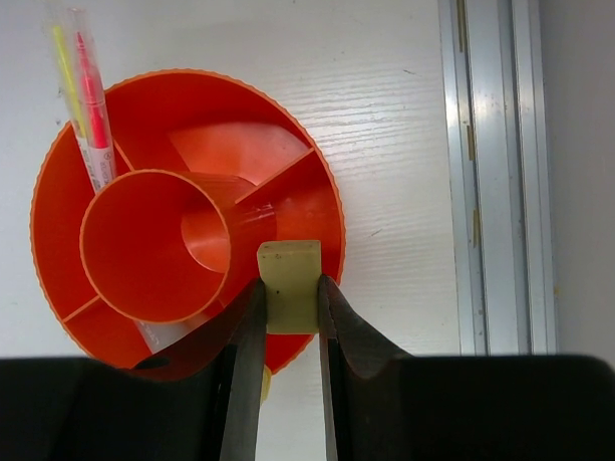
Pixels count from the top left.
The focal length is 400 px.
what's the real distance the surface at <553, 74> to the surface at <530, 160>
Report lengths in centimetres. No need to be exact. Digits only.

6

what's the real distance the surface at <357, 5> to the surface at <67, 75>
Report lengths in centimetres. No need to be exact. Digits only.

18

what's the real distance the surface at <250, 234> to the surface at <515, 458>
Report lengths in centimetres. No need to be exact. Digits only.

16

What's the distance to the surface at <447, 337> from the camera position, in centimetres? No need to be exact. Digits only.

26

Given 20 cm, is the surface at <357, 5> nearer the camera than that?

No

